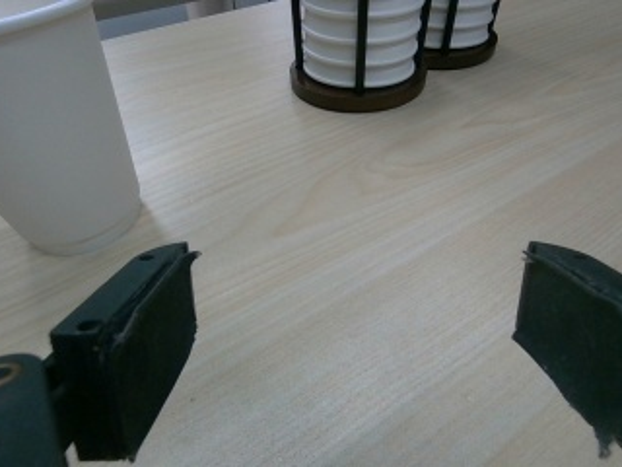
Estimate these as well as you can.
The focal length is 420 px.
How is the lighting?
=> The lighting is soft and fairly even, with a slightly dim look.
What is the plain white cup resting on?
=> The plain white cup is resting on a light wood-grain surface.
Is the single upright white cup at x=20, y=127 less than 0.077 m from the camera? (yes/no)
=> No.
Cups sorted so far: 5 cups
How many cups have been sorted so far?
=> 5 cups have been sorted so far.
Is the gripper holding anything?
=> No, it's empty.
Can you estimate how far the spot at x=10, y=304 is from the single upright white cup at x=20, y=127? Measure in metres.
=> 0.08 m.
